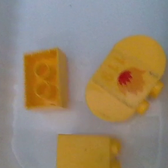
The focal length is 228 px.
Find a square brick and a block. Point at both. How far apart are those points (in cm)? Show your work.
Square brick: at (45, 79), depth ≈ 18.1 cm
Block: at (85, 157), depth ≈ 15.8 cm
Difference across the image ≈ 6.4 cm
Depth difference = 18.1 − 15.8 = 2.3 cm
Total distance = √(difference across the image² + depth difference²) = √(6.4² + 2.3²) = 6.8 cm
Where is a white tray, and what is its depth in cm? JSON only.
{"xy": [78, 23], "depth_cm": 19.8}
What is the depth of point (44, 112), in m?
0.202
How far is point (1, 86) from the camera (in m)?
0.199
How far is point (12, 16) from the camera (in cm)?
20.6
